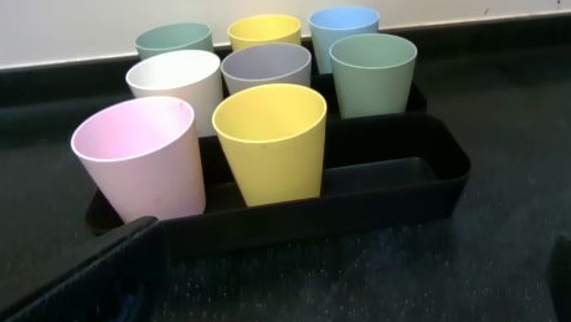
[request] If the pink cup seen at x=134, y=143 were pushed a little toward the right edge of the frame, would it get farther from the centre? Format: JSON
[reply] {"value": "no"}
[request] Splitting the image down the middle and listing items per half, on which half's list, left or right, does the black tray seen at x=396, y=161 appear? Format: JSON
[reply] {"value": "right"}
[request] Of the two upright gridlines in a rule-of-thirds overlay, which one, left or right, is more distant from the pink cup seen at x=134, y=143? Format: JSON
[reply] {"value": "right"}
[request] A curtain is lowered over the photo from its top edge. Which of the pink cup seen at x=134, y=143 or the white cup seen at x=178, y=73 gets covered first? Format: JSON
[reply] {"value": "the white cup"}
